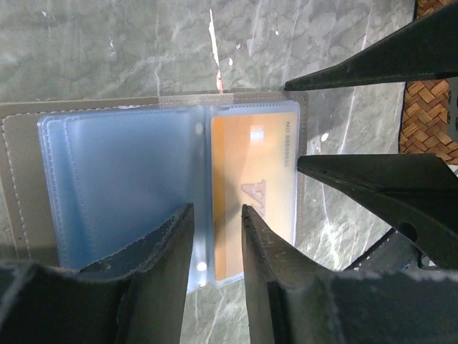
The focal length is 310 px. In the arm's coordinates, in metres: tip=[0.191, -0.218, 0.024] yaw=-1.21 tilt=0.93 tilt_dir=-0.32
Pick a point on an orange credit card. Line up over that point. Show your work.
Orange credit card: pixel (254, 139)
Where the gripper would land: (210, 207)
Gap right in the picture ≈ 0.025 m
Gap up in the picture ≈ 0.032 m
Picture right, in the arm's axes = (cos(yaw), sin(yaw)) = (cos(-1.21), sin(-1.21)) = (0.353, -0.936)
Picture up, in the arm's axes = (-sin(yaw), cos(yaw)) = (0.936, 0.353)
Move = gap right * picture right + gap up * picture up = 0.025 * (0.353, -0.936) + 0.032 * (0.936, 0.353) = (0.039, -0.012) m
Target = tip + move = (0.191, -0.218) + (0.039, -0.012) = (0.230, -0.230) m
Distance to move = sqrt(0.039^2 + (-0.012)^2) = 0.041 m
Lined up before moving (within 0.02 m)? 0.041 >= 0.02, so no
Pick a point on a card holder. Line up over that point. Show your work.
Card holder: pixel (136, 161)
Where the gripper would land: (210, 207)
Gap right in the picture ≈ -0.035 m
Gap up in the picture ≈ 0.026 m
Picture right, in the arm's axes = (cos(yaw), sin(yaw)) = (cos(-1.21), sin(-1.21)) = (0.353, -0.936)
Picture up, in the arm's axes = (-sin(yaw), cos(yaw)) = (0.936, 0.353)
Move = gap right * picture right + gap up * picture up = -0.035 * (0.353, -0.936) + 0.026 * (0.936, 0.353) = (0.012, 0.042) m
Target = tip + move = (0.191, -0.218) + (0.012, 0.042) = (0.203, -0.176) m
Distance to move = sqrt(0.012^2 + 0.042^2) = 0.044 m
Lined up before moving (within 0.02 m)? 0.044 >= 0.02, so no
